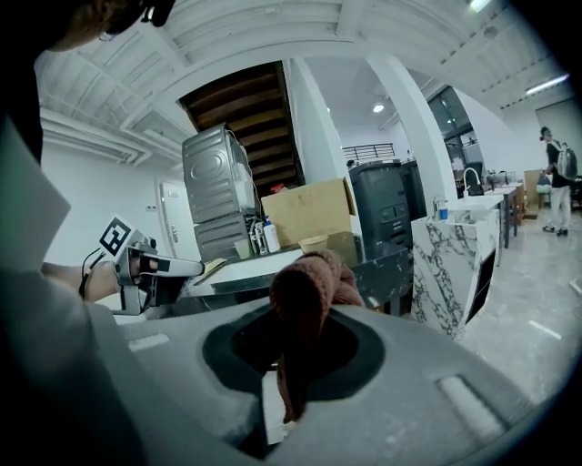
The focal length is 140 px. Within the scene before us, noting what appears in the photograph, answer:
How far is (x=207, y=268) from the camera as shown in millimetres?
631

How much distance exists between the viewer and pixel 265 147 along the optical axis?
6.736ft

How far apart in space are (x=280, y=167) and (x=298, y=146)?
53.8 cm

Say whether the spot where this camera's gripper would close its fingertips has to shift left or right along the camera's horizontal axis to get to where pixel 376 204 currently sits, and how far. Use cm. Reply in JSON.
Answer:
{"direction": "right", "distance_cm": 72.9}

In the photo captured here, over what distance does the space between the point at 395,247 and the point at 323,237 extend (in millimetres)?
278

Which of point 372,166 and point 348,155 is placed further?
point 348,155

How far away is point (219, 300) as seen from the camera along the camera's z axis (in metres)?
0.339

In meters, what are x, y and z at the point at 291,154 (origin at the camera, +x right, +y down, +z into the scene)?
(-0.054, -1.308, 2.198)

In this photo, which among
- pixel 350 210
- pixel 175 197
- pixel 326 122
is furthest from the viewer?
pixel 175 197

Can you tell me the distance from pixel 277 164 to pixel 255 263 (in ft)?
6.871

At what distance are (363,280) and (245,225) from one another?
970 millimetres

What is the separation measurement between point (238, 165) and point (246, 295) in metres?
1.195

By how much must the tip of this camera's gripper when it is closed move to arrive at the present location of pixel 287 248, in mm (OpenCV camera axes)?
(-30, 46, 647)

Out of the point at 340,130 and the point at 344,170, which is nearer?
the point at 344,170

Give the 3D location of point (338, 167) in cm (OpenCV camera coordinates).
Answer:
(34.4, -49.1, 99.0)

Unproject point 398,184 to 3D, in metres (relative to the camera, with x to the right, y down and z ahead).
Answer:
(1.029, -0.452, 1.133)

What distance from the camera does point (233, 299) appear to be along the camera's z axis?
338mm

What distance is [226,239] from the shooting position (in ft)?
3.548

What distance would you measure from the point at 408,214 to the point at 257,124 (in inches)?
85.56

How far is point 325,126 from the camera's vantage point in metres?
0.956

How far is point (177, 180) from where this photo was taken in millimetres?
2437

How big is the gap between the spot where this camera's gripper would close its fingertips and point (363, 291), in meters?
0.321

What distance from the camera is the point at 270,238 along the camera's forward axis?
0.729m

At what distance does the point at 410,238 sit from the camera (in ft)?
3.784

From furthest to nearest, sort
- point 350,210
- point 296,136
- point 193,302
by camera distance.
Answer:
point 296,136 > point 350,210 > point 193,302

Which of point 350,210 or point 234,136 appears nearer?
point 350,210

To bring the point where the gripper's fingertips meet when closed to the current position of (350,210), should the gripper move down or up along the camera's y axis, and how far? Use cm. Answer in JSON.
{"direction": "up", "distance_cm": 17.8}
